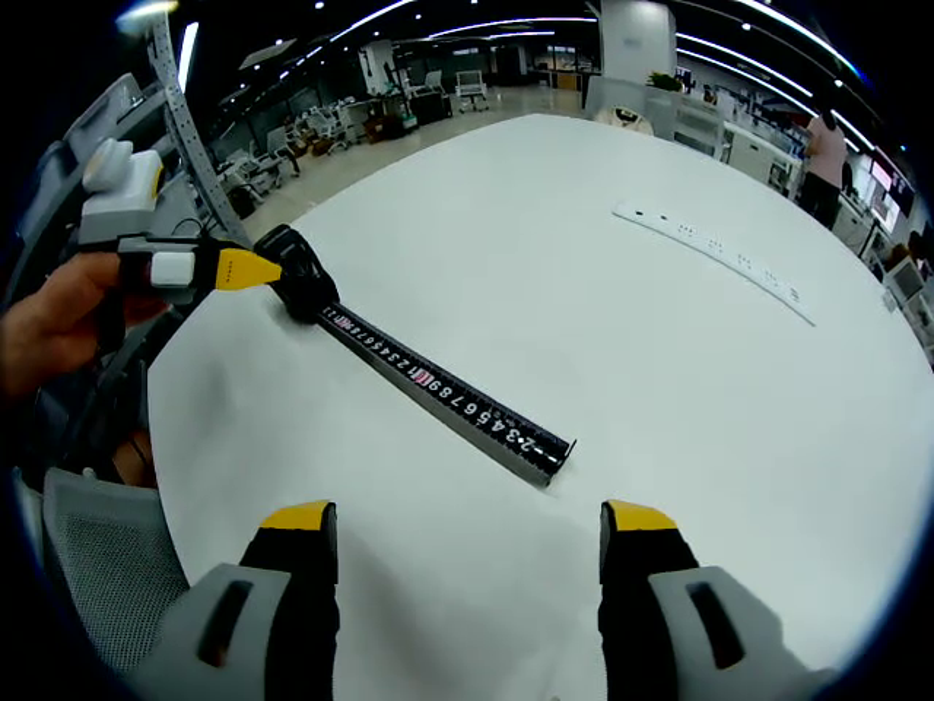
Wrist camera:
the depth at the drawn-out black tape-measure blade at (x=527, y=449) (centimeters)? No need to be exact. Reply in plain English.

The distance from the camera to the drawn-out black tape-measure blade at (x=527, y=449) is 16 centimeters.

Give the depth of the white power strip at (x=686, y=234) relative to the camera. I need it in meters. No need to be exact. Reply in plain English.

The z-distance from the camera to the white power strip at (x=686, y=234) is 0.28 meters.

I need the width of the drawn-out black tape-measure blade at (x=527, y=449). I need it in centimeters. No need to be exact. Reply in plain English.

Edge to edge, the drawn-out black tape-measure blade at (x=527, y=449) spans 3 centimeters.

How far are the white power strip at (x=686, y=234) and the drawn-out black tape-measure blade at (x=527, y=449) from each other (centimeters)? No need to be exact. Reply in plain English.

The direct distance between the white power strip at (x=686, y=234) and the drawn-out black tape-measure blade at (x=527, y=449) works out to 32 centimeters.

